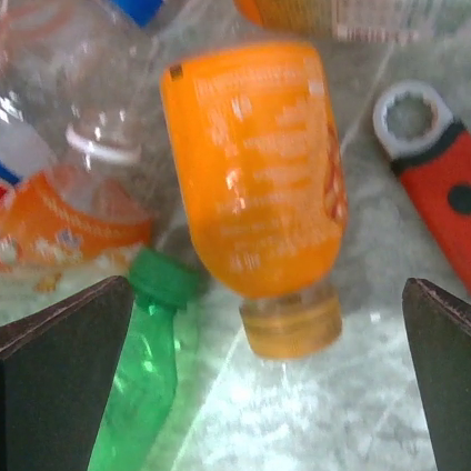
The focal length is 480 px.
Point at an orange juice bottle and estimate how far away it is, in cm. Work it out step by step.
Position in the image: (246, 92)
Edges: (235, 45), (296, 356)
Size in pixels = sqrt((296 - 235)^2 + (356 - 45)^2) = 317 px
Real size: about 11.3 cm
Depth = focal length * real size / size in pixels = 480 * 11.3 / 317 = 17.1 cm
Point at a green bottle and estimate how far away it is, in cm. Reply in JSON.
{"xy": [163, 280], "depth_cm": 20.5}
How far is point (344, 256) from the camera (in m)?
0.217
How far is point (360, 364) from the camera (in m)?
0.215
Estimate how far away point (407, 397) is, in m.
0.211
